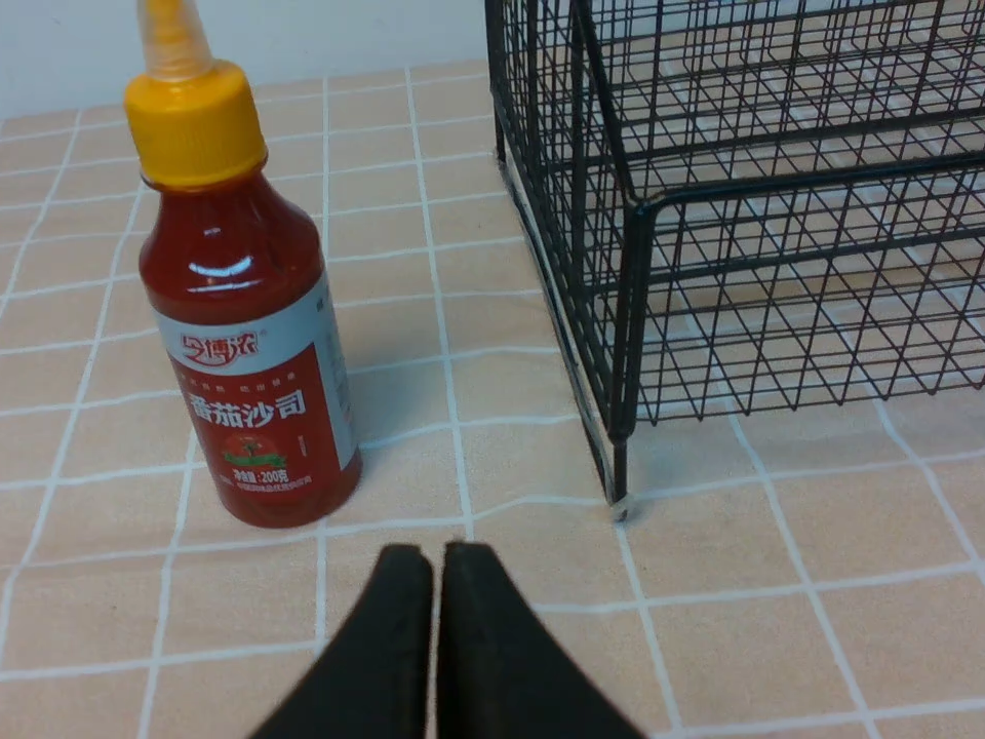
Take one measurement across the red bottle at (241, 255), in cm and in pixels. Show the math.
Real span ≈ 4.9 cm
Opposite edges: (145, 289), (316, 230)
Span in the image = sqrt((316 - 145)^2 + (289 - 230)^2) = 181 px
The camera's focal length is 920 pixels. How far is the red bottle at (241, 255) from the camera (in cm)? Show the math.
Distance = focal length * real span / span in the image = 920 * 4.9 / 181 = 24.9 cm
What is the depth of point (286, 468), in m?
0.286
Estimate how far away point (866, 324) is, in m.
0.354
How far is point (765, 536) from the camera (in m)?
0.286
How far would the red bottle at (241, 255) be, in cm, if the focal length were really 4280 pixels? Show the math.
Distance = focal length * real span / span in the image = 4280 * 4.9 / 181 = 115.9 cm
